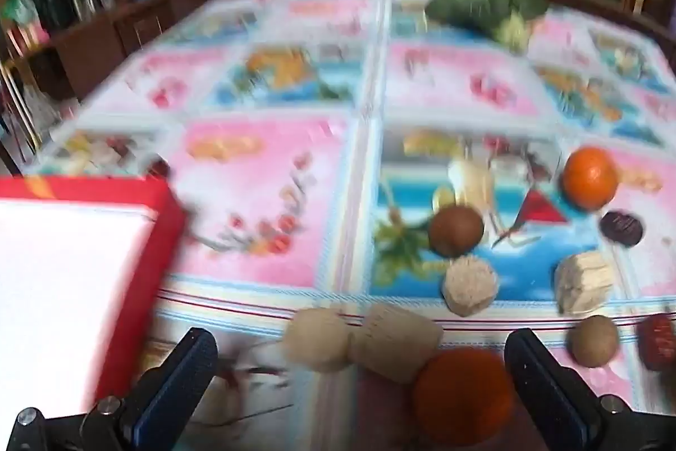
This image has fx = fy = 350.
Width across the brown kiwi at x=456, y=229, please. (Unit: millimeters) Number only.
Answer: 26
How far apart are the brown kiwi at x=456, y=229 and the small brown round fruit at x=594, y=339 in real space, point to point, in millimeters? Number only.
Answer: 75
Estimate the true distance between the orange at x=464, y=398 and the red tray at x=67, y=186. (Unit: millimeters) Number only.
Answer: 234
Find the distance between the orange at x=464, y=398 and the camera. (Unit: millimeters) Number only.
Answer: 95
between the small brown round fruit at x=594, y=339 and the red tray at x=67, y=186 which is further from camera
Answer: red tray
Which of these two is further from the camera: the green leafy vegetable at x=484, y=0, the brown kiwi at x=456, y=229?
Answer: green leafy vegetable
